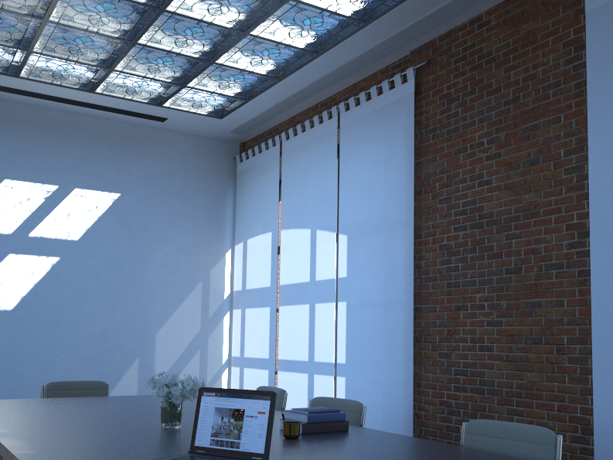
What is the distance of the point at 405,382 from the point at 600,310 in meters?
2.07

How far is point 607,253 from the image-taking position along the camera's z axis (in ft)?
14.3

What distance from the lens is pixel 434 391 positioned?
572cm

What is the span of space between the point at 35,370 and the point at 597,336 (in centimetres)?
622

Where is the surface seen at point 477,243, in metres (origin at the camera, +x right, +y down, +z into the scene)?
(1.38, 0.11, 5.47)

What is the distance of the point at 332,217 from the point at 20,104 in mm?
3957

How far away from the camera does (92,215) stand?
8491 mm

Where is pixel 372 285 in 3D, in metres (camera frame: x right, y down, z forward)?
(0.64, 0.53, 6.50)

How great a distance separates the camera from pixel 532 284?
4943mm

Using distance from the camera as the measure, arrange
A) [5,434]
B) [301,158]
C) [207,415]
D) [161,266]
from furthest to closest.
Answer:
[161,266] → [301,158] → [5,434] → [207,415]

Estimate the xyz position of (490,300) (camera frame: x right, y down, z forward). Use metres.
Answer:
(1.44, 0.55, 5.28)

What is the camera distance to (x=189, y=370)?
884 centimetres

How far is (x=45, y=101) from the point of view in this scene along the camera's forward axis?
8.19 m

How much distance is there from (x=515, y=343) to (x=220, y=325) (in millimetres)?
4956

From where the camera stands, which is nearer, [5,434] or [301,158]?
[5,434]

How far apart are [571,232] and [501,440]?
82.5 inches

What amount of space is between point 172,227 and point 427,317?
423 centimetres

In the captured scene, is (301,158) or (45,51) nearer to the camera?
(45,51)

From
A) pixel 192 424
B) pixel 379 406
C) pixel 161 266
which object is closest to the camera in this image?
pixel 192 424

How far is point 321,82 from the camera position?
24.0 feet

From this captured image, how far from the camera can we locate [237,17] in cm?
599

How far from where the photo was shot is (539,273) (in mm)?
4894

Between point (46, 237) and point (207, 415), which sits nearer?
point (207, 415)
